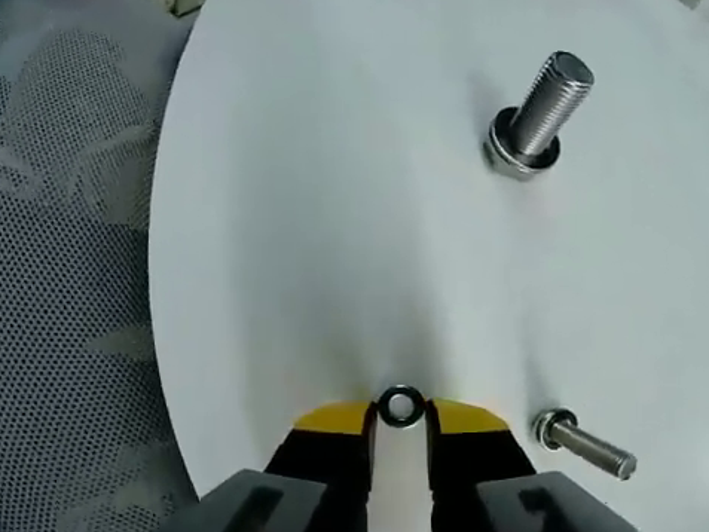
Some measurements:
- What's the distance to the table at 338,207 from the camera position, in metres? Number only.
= 0.141
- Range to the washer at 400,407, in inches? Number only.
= 4.7
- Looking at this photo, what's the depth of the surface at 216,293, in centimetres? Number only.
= 14.0
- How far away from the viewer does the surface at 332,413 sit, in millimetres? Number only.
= 92
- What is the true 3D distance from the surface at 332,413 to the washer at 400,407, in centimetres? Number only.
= 4.0
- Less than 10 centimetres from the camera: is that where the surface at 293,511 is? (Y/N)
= Y
